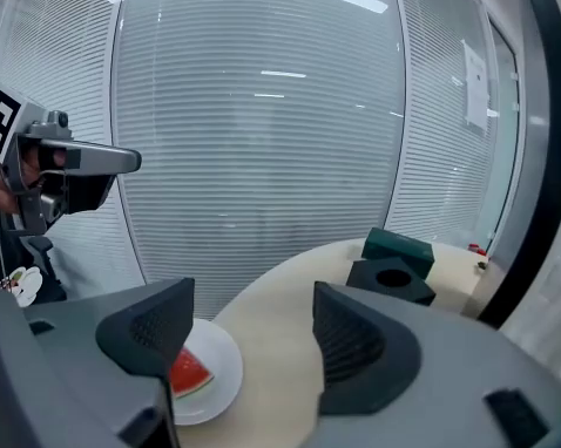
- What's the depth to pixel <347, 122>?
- around 54.9 centimetres
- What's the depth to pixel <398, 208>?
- around 74.0 centimetres
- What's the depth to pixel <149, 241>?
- around 60.7 centimetres
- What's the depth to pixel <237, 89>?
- around 43.6 centimetres
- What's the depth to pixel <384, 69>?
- around 47.7 centimetres
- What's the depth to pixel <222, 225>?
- around 63.4 centimetres
